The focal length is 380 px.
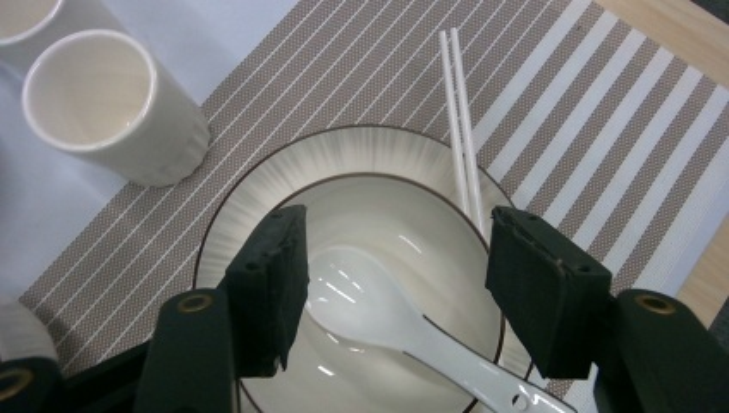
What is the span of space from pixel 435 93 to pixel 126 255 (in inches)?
8.72

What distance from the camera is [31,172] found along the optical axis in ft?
0.78

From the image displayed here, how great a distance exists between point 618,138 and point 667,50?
0.08 metres

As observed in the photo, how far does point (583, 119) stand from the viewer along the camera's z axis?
248 millimetres

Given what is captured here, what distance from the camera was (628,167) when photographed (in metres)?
0.24

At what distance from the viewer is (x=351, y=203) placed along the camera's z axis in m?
0.18

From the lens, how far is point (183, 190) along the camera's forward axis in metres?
0.23

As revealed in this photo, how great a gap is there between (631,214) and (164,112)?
0.28 meters

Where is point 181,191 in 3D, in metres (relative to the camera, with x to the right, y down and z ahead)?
(-0.115, -0.009, 0.235)

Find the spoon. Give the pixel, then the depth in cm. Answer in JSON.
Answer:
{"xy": [370, 308], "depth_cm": 18.5}

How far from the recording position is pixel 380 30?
0.850ft

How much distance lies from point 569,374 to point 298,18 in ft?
0.86

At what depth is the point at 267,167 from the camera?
0.685 ft

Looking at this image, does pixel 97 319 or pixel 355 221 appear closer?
pixel 355 221

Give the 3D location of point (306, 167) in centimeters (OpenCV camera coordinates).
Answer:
(-3.4, -2.3, 21.9)

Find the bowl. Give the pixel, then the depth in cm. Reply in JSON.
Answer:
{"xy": [387, 224], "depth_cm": 19.1}

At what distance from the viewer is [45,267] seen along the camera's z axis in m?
0.23

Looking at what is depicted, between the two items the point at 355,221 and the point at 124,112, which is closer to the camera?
the point at 355,221

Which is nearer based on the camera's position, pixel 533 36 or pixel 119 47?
pixel 119 47
